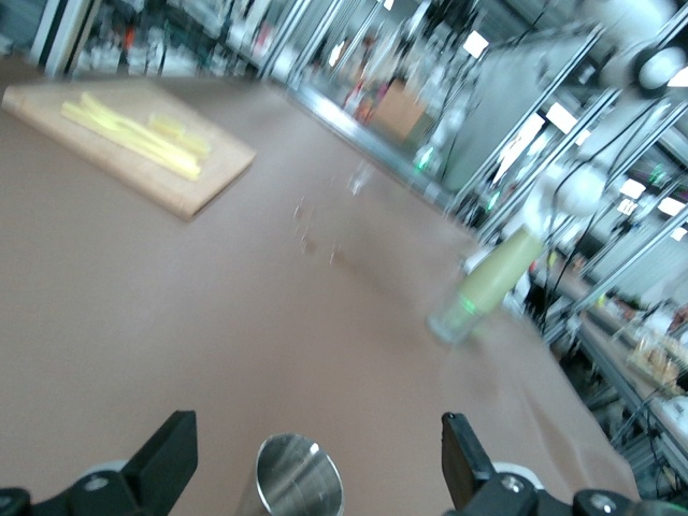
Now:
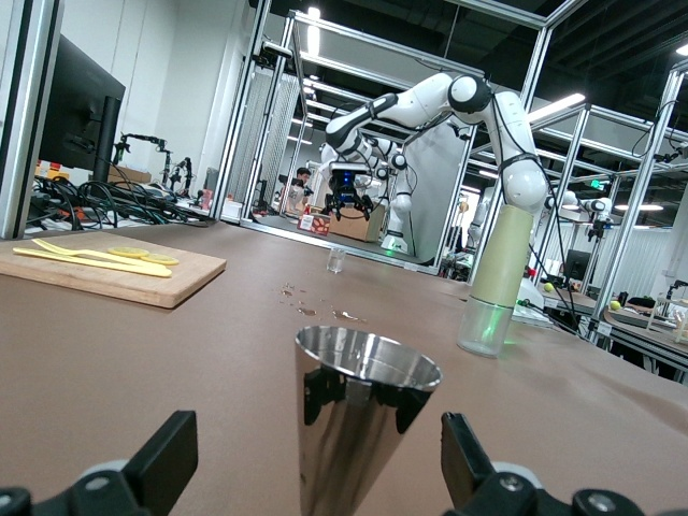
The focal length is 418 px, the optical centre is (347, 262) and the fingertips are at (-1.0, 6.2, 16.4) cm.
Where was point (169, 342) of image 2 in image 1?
[179, 266]
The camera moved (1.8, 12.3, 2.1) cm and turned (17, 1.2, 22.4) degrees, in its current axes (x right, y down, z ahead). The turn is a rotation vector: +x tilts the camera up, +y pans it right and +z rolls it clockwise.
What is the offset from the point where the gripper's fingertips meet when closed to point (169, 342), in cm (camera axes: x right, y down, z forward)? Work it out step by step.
Match in image 1: (179, 266)
Lens distortion: small
With the camera's turn undone = (179, 266) rotated by (-17, -1.2, -22.4) degrees = (197, 464)
Disparity in y = 464 - 342 = 122 px
Pixels from centre = 464 - 262 = 202 px
Depth = (focal length × move down - pixels from centre × move ahead) / disparity = (418 × 12.3 - 202 × 2.1) / 122 = (5141.4 - 424.2) / 122 = 4717.2 / 122 = 38.7 cm
Right of the camera ≈ -16.7 cm
Down from the camera ≈ 7.5 cm
Offset = (right, down, depth) - fingertips = (-16.7, 7.5, 38.7) - (-1.0, 6.2, 16.4) = (-15.7, 1.3, 22.3) cm
Would closing now pinch that exact spot? no
